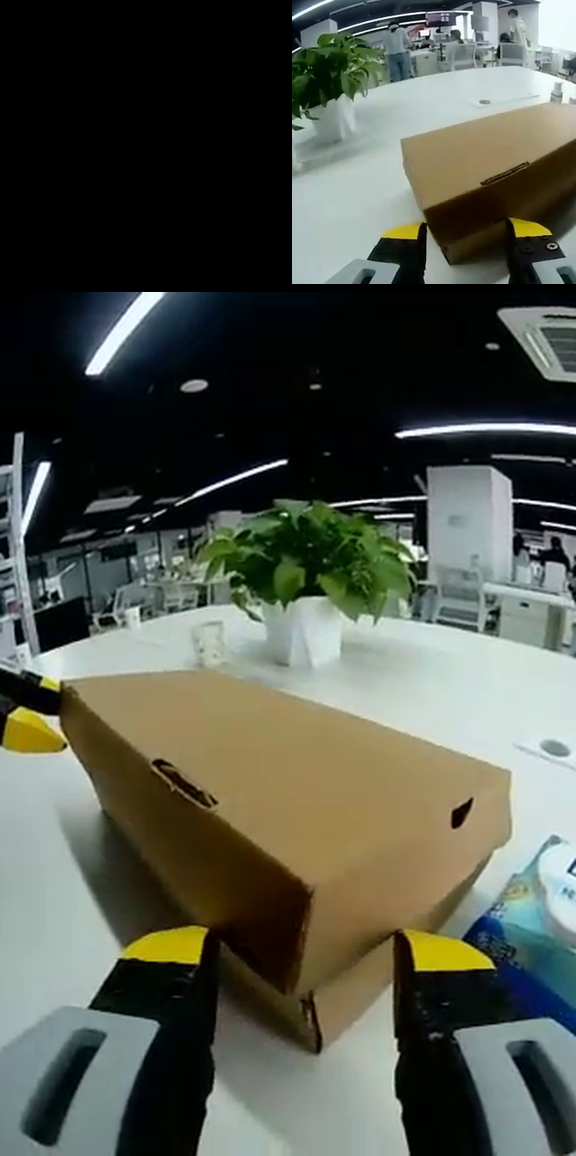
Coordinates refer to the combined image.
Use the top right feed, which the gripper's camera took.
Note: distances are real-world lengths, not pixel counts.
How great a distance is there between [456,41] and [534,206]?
10.456 feet

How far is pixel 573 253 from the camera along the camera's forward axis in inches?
5.01

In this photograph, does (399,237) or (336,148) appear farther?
(336,148)

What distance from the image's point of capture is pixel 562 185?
152mm

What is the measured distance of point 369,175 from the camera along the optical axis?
1.058 ft

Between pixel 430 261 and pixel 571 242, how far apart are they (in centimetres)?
18.6

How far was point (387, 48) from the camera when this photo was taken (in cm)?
239.0

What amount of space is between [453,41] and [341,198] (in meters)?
3.235

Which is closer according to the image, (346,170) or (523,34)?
(346,170)

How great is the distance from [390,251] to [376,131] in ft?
1.422

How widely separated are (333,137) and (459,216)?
0.479m

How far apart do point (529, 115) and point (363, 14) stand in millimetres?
6525

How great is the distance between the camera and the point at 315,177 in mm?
338

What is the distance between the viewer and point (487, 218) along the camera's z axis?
11.3 cm

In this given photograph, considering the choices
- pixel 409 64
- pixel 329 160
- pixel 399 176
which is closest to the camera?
pixel 399 176

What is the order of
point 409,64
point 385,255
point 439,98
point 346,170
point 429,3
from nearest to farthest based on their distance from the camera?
point 385,255, point 346,170, point 439,98, point 409,64, point 429,3

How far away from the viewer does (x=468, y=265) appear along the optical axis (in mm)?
160

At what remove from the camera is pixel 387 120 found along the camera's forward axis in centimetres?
52.0

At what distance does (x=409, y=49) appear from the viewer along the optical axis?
8.418 feet

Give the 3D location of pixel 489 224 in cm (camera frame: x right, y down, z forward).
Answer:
(4.1, 6.3, 11.7)

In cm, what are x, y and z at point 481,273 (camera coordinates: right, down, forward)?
(4.8, 15.0, 14.8)

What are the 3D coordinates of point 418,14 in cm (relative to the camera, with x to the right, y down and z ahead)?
(-78.8, -472.6, 512.5)

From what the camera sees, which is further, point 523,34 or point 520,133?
point 523,34
